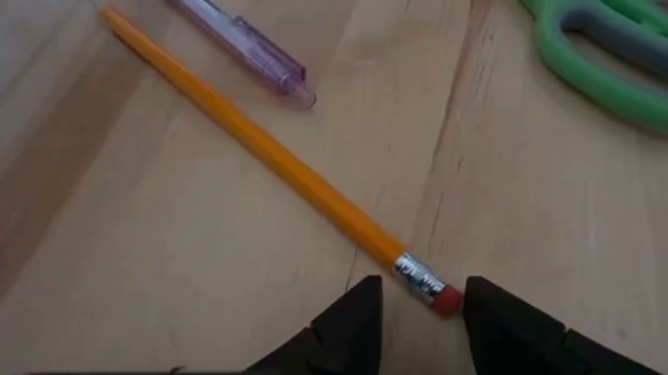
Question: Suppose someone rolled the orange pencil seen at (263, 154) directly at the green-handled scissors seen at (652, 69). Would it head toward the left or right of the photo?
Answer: right

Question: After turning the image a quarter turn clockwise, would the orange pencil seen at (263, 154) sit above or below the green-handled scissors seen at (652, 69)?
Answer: above

